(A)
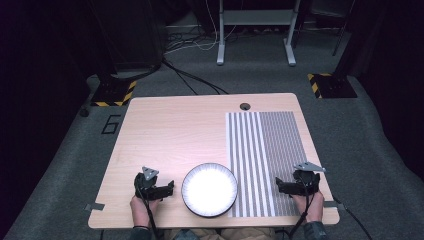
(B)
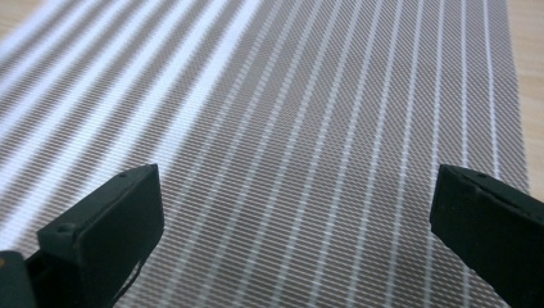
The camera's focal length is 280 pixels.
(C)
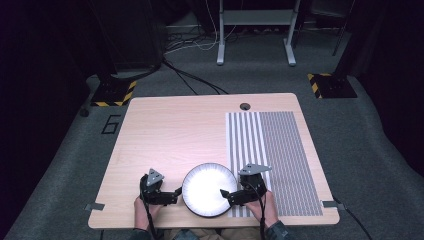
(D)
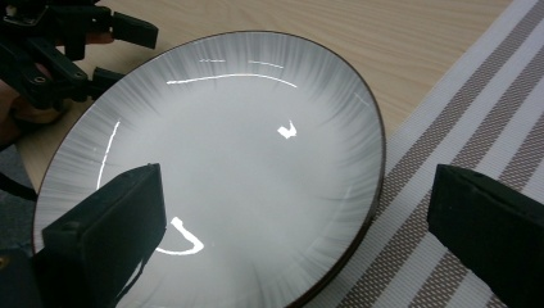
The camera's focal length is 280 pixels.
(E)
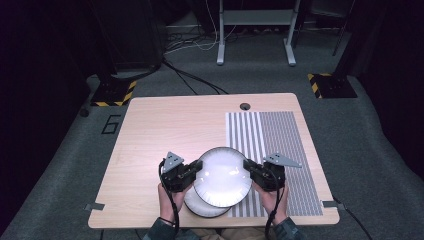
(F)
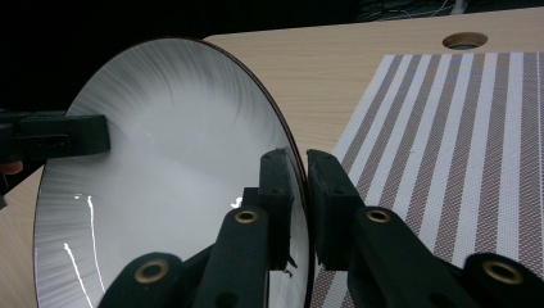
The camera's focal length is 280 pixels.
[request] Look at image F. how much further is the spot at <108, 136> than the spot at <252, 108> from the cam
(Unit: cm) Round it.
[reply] 6 centimeters.
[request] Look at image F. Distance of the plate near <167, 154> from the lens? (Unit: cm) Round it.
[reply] 16 centimeters.
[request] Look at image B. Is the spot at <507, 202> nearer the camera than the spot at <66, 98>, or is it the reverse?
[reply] The spot at <507, 202>.
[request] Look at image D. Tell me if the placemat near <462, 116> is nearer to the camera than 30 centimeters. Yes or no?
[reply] Yes.
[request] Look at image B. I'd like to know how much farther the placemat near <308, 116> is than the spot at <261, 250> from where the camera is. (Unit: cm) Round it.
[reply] 3 centimeters.
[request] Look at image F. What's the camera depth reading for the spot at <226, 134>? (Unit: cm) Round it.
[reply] 13 centimeters.
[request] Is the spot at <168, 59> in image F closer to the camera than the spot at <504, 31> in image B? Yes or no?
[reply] Yes.
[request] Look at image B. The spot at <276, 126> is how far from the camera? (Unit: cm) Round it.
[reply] 14 centimeters.
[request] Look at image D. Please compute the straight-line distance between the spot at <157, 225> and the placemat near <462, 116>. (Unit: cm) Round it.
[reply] 19 centimeters.
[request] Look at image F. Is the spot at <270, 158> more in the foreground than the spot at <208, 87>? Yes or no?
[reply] Yes.
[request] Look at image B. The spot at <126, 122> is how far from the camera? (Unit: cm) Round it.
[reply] 14 centimeters.
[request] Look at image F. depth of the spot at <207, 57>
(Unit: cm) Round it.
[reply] 12 centimeters.
